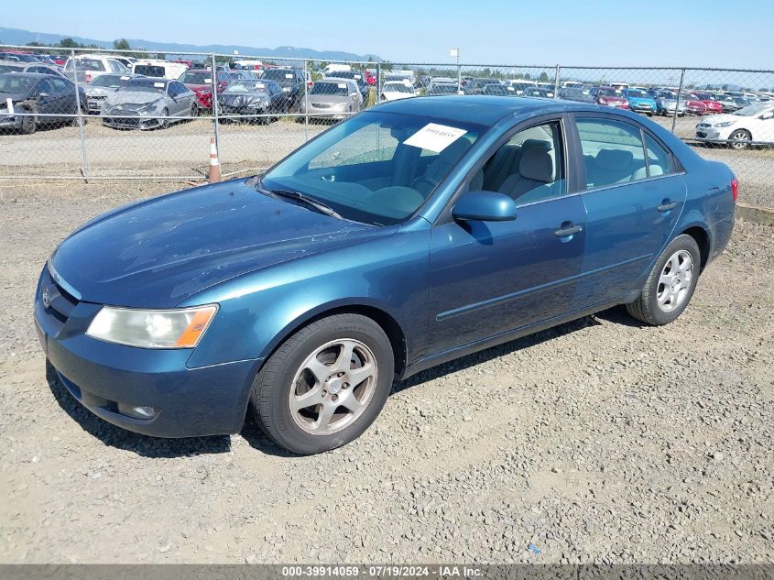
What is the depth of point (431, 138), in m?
3.945
